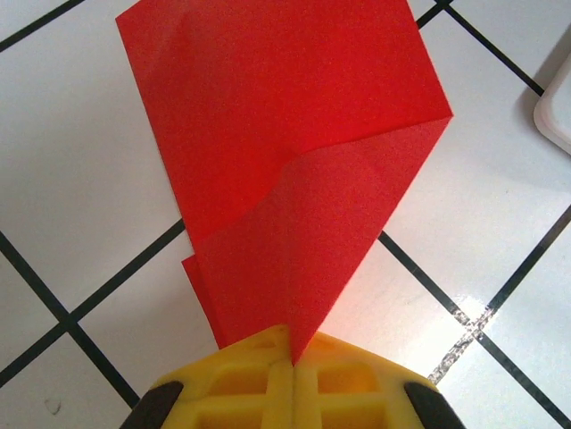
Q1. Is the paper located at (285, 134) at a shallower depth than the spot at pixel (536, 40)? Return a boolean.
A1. True

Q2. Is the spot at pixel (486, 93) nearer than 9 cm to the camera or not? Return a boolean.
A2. False

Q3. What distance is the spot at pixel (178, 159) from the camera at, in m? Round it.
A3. 0.13 m.

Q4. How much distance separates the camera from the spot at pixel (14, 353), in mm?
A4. 113 mm.

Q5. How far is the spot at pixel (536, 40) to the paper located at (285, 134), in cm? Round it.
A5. 13 cm.

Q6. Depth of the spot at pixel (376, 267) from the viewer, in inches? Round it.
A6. 5 in.

